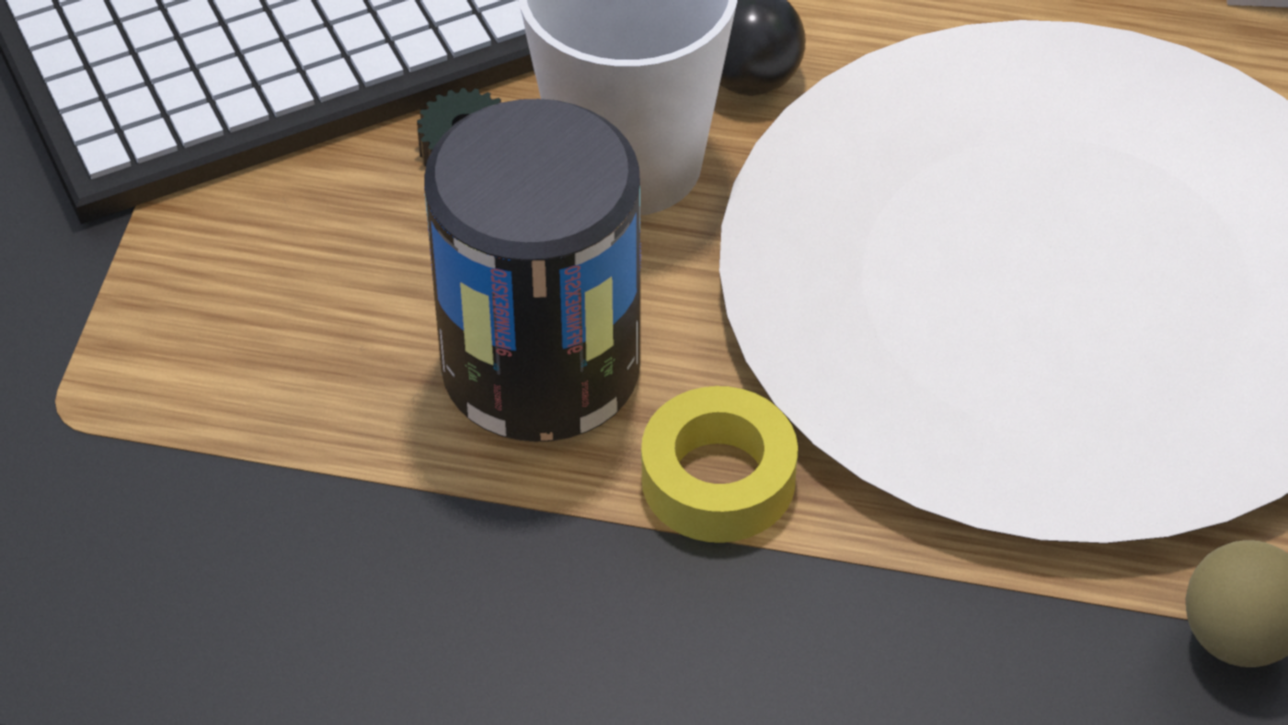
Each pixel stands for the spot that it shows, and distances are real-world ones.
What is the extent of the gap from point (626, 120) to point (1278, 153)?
0.26m

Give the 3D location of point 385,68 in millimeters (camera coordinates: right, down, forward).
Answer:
(-103, -117, 1128)

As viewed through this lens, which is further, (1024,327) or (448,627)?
(1024,327)

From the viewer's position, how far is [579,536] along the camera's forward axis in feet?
3.31

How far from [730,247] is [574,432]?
0.329 ft

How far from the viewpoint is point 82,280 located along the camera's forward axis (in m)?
1.08

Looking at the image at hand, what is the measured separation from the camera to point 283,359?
105.8 cm

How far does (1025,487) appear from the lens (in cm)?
100.7

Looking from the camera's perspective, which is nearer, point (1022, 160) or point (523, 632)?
point (523, 632)

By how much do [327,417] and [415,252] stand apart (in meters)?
0.08

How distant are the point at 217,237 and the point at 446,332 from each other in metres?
0.13

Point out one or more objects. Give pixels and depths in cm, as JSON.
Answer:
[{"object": "can", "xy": [535, 268], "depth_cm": 95.3}]

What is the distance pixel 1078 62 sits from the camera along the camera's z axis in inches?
44.72

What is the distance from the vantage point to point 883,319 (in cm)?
106.4

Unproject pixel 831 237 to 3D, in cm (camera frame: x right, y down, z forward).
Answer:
(7.2, -4.8, 108.4)

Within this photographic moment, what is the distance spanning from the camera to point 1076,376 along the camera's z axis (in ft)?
3.44

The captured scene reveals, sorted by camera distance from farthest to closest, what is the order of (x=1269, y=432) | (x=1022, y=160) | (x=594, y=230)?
(x=1022, y=160)
(x=1269, y=432)
(x=594, y=230)

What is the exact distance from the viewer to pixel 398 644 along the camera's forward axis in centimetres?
98.1
